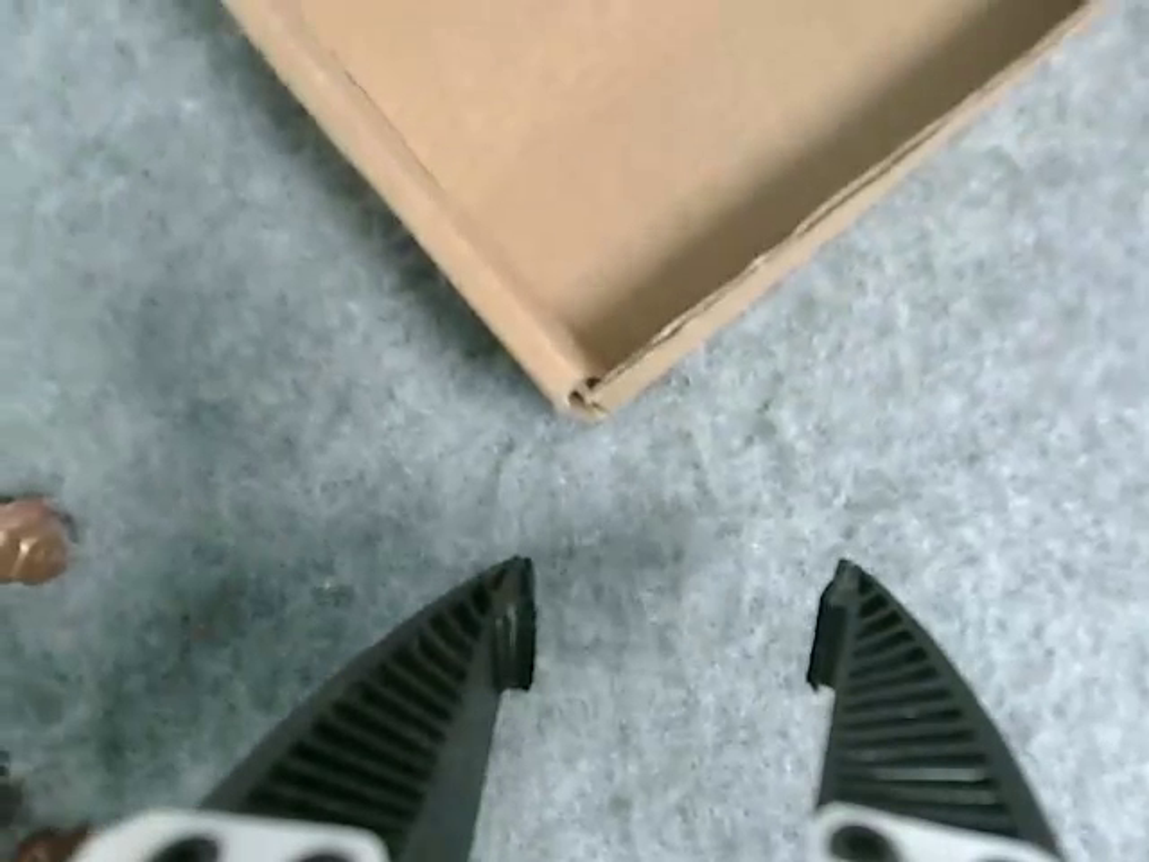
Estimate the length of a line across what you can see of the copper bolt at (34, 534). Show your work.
Real size ≈ 1.8 cm
Opposite edges: (34, 498), (34, 584)
Size in pixels = 584 − 498 = 86 px
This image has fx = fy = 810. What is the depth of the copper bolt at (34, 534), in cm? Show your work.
Depth = focal length × real size / size in pixels = 810 × 1.8 / 86 = 17.0 cm
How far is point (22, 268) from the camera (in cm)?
18.4
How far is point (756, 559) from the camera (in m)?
0.16
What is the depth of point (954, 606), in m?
0.15
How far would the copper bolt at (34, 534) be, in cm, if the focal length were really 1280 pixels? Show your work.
Depth = focal length × real size / size in pixels = 1280 × 1.8 / 86 = 26.8 cm
